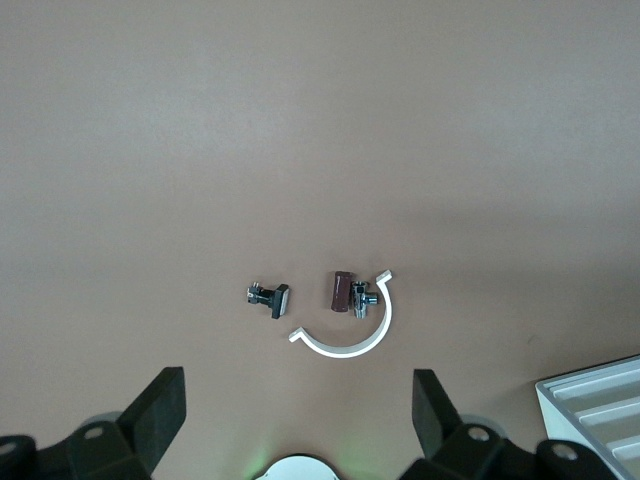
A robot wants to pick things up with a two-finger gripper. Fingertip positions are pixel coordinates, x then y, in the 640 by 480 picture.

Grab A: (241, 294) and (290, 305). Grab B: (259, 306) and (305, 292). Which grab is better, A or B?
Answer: A

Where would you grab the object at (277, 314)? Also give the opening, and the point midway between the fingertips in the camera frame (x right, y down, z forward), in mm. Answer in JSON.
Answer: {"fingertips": [[275, 276], [279, 321]], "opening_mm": 79, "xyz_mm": [-75, 90, 637]}

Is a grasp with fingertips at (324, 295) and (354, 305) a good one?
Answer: Yes

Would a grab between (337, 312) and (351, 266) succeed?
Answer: Yes

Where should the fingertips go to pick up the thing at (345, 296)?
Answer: [[327, 287], [355, 291]]

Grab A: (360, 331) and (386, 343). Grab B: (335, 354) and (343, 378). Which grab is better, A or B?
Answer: A

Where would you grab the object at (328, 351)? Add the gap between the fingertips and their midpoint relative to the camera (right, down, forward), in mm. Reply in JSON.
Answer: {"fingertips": [[367, 322], [380, 349]], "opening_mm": 54, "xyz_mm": [84, 154, 648]}

